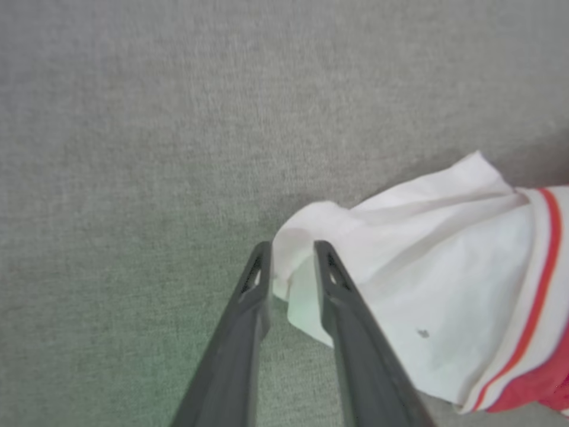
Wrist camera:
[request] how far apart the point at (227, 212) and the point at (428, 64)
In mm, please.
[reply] approximately 132 mm
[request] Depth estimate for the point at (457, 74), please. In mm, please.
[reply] approximately 152 mm
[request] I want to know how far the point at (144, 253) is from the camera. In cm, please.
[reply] approximately 12.0 cm
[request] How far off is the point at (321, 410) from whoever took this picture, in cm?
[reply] approximately 12.3 cm
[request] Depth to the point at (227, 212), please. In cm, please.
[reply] approximately 12.6 cm
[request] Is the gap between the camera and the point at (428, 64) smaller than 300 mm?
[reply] yes
